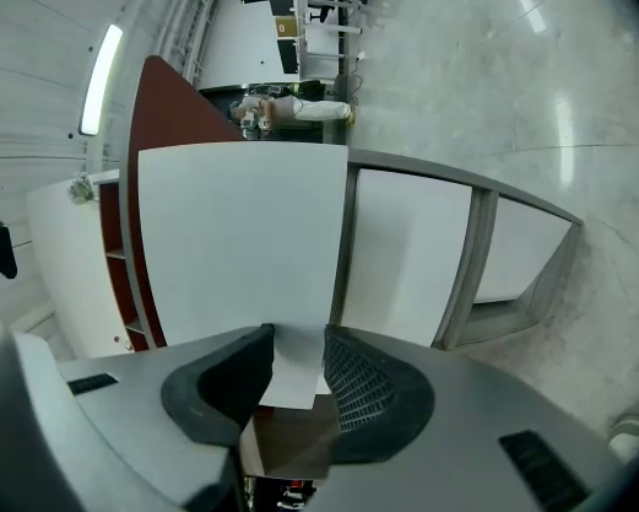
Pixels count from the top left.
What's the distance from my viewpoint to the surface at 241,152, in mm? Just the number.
78
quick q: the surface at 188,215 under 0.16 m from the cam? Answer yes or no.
yes
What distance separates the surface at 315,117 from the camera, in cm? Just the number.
200.4
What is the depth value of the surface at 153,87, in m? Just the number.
0.083
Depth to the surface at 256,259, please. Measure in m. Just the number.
0.095
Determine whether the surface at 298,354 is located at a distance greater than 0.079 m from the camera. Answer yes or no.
yes
